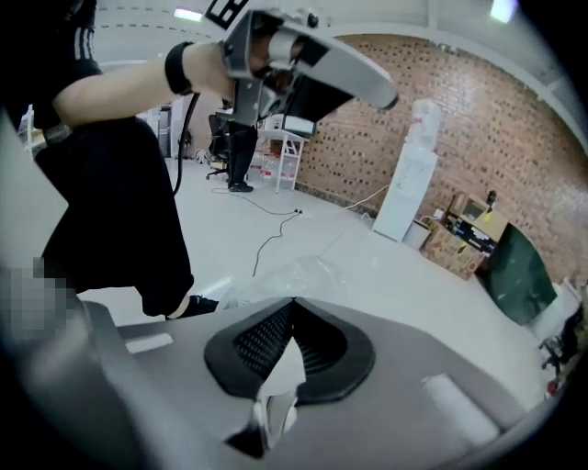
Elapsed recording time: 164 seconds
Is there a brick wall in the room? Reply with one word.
Yes

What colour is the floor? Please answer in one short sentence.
The floor is white.

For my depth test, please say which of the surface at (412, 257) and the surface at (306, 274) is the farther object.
the surface at (412, 257)

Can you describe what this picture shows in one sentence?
A wide-angle view of a large indoor workspace shows a person in dark clothes holding a metallic handheld device near a grey surface with a black mesh-lined holder, with another person, a water dispenser and boxes in the background.

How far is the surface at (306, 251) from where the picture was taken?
812 millimetres

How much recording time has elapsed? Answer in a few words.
164 seconds

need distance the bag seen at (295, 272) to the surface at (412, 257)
1030 millimetres

